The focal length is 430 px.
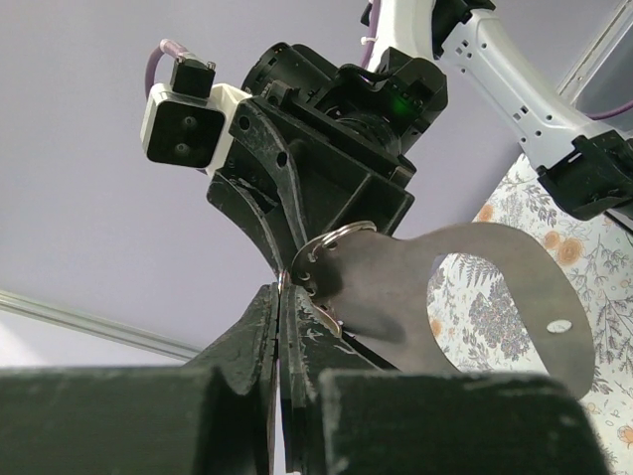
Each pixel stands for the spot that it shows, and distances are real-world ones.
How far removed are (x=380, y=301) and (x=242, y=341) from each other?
88 millimetres

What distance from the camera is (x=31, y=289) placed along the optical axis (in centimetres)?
90.2

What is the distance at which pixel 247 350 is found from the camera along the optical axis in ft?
0.282

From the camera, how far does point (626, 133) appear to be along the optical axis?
1.909 feet

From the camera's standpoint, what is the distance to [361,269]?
0.170 metres

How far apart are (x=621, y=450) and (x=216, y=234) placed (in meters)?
0.693

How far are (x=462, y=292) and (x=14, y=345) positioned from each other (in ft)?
2.990

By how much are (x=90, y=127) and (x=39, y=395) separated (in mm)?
820

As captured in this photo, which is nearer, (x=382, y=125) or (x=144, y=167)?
(x=382, y=125)

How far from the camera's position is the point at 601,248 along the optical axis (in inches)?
22.10

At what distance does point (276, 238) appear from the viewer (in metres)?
0.202

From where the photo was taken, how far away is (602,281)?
54.3cm

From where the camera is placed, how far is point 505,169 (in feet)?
2.666

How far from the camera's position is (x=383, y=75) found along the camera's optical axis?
0.316m

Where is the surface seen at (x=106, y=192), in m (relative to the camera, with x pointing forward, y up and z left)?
(0.794, 0.087, 0.402)

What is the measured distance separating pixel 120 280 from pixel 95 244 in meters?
0.097

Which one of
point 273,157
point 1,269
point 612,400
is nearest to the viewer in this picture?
point 273,157

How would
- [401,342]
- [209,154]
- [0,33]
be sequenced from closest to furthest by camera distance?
[401,342]
[209,154]
[0,33]

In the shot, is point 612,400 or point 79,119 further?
point 79,119

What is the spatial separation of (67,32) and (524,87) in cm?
66.3

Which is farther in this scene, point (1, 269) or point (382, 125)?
point (1, 269)

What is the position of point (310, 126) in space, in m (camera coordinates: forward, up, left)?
(0.224, 0.058, 0.004)

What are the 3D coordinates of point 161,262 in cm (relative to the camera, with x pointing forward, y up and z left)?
(88.2, -5.3, 32.8)
